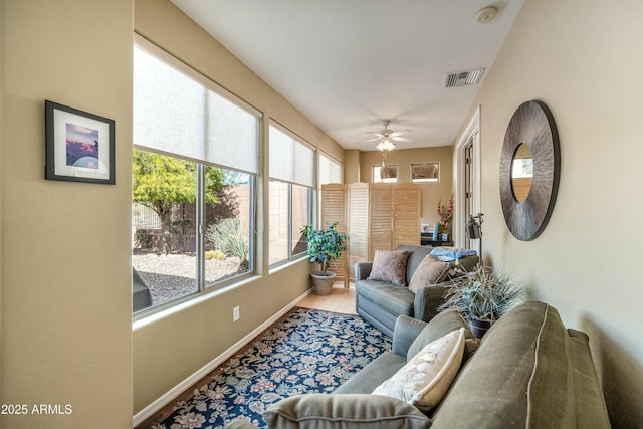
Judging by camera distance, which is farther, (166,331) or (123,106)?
(166,331)

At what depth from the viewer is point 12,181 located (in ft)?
3.38

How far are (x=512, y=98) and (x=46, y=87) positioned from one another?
105 inches

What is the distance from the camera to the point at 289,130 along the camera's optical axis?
3.72m

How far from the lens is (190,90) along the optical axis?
7.08ft

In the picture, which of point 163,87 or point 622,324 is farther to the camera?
point 163,87

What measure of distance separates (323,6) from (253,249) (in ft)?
7.49

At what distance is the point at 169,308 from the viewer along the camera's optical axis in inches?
80.1

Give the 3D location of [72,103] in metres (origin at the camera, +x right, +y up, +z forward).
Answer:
(-1.06, 0.47, 1.19)

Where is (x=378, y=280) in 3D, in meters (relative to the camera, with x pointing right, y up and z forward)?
(0.69, -0.81, 3.40)

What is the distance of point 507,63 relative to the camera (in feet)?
7.13

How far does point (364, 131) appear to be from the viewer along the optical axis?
4812mm

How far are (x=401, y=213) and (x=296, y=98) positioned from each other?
8.56ft

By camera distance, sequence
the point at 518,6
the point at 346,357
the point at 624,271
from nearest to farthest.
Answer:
the point at 624,271 < the point at 518,6 < the point at 346,357

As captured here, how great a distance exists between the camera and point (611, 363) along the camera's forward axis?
1.00m

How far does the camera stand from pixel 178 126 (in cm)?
206

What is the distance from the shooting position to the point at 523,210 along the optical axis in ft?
5.65

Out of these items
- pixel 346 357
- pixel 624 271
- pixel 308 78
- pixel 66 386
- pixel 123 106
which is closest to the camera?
pixel 624 271

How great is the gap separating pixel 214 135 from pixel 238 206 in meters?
0.75

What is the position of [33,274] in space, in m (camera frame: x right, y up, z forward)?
(-1.11, -0.23, 1.08)

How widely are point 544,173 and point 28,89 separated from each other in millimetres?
2332

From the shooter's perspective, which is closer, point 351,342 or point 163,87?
point 163,87

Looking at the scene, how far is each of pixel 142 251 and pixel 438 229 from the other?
504 centimetres
